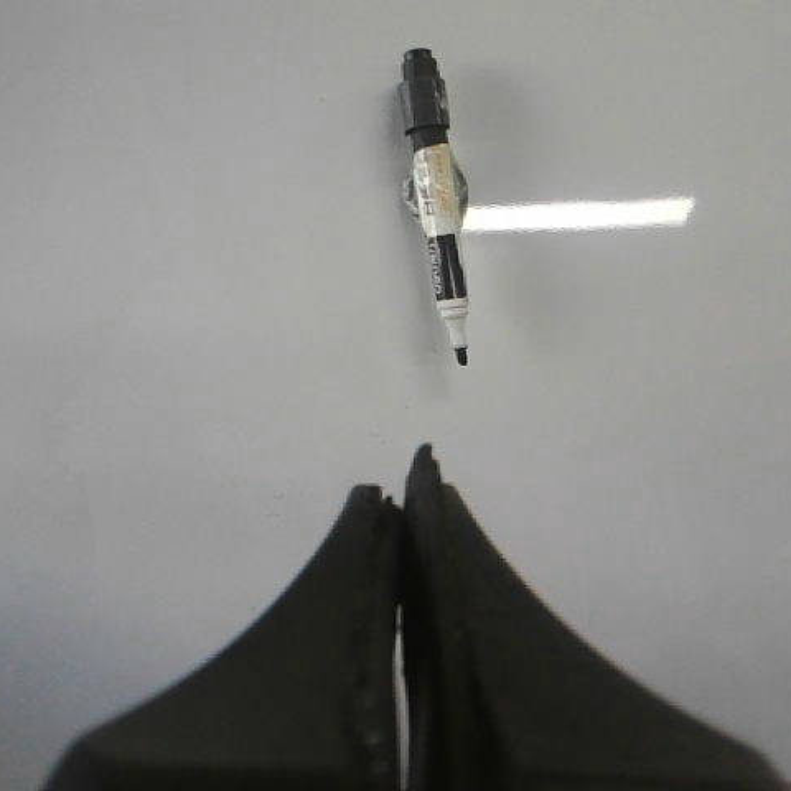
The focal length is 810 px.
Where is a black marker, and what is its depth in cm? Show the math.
Pixel: (440, 188)
Endpoints: (410, 52), (465, 316)
Span in the image = sqrt((465 - 410)^2 + (316 - 52)^2) = 270 px
Actual span: about 11.5 cm
Distance from the camera = focal length * actual span / span in the image = 810 * 11.5 / 270 = 34.5 cm
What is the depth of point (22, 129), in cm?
36.4
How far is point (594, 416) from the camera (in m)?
0.386
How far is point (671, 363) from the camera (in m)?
0.385
